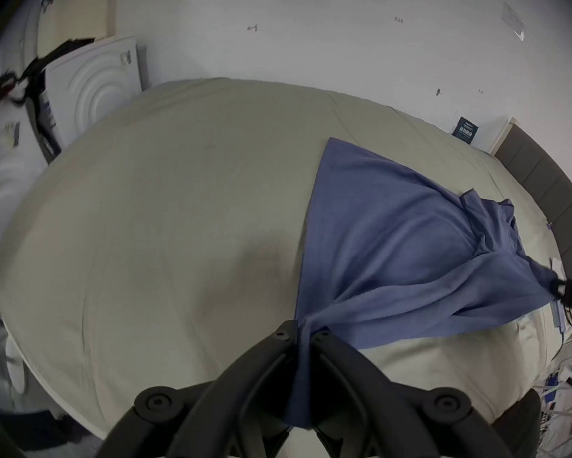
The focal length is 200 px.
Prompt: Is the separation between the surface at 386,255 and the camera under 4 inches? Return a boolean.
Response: False

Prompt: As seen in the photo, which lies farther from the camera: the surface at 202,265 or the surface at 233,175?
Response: surface at 233,175

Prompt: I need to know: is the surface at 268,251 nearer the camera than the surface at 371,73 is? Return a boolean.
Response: True

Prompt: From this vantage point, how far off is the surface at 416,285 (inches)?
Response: 7.1

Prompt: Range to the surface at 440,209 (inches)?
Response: 10.8

